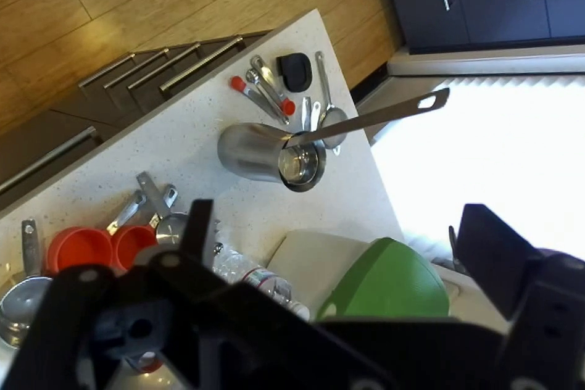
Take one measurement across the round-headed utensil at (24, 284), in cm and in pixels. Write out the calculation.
Physical size: about 11.8 cm
Endpoints: (5, 342), (39, 243)
Apparent size = sqrt((39 - 5)^2 + (342 - 243)^2) = 105 px
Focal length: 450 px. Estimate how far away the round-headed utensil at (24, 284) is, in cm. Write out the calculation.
Depth = focal length * physical size / apparent size = 450 * 11.8 / 105 = 50.6 cm
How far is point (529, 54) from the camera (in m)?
1.588
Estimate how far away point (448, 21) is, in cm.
185.5
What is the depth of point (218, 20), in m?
1.623
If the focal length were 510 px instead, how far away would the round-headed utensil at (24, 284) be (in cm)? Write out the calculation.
Depth = focal length * physical size / apparent size = 510 * 11.8 / 105 = 57.3 cm
